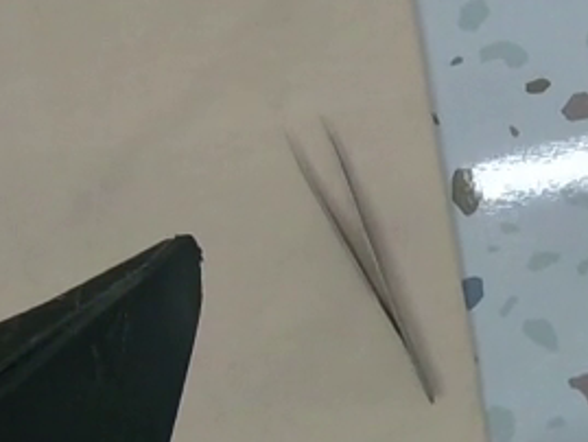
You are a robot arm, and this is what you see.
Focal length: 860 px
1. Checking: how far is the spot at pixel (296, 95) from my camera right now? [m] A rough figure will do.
0.35
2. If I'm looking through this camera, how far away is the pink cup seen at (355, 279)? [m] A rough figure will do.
not visible
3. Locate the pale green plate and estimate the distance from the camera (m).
not visible
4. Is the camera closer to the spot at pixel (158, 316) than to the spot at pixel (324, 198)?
yes
